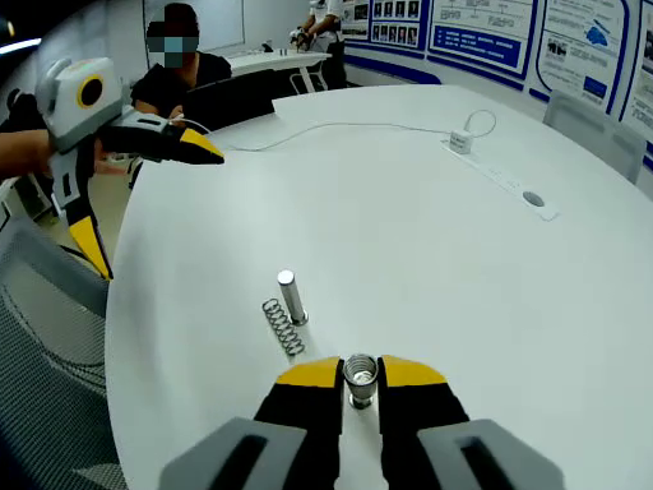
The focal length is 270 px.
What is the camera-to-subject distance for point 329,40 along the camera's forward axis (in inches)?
78.26

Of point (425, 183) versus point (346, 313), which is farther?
point (425, 183)

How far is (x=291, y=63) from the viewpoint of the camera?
1.749 m

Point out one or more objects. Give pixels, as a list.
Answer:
- spring (359, 379)

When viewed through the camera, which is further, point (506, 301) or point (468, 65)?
point (468, 65)

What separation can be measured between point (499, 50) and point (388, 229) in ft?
7.680

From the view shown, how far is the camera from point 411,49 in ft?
7.655

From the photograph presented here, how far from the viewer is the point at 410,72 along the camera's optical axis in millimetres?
2551

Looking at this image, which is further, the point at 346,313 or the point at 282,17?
the point at 282,17

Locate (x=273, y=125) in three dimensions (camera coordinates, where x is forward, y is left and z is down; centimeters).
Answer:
(54.8, 12.4, -26.1)

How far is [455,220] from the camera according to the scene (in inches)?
11.70

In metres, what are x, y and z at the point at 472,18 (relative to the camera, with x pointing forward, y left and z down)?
(1.452, -1.200, -1.999)

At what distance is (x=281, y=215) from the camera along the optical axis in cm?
31.9

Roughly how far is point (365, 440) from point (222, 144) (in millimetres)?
537

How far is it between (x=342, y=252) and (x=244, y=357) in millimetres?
141

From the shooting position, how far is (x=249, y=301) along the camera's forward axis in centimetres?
23.5

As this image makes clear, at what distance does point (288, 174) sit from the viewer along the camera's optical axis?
1.272ft

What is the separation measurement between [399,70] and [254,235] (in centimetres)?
332.6
